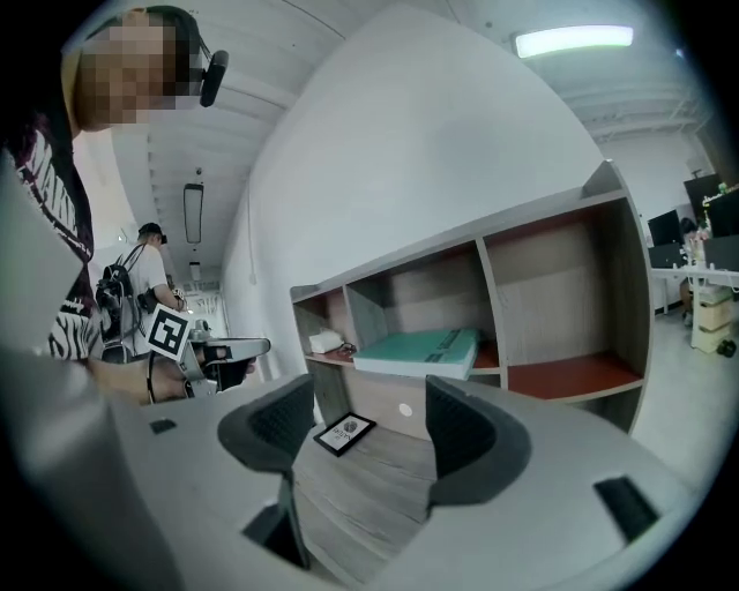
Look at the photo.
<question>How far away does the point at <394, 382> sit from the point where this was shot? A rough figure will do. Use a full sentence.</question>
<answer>From the lens, the point at <394, 382> is about 0.52 m away.</answer>
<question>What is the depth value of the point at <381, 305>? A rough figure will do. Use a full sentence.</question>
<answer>The distance from the camera to the point at <381, 305> is 0.51 m.</answer>
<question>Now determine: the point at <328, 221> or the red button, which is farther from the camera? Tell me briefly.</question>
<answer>I don't see a red button.</answer>
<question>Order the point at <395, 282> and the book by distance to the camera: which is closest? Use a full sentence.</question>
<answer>Between the book and the point at <395, 282>, the nearer to the camera turns out to be the book.</answer>
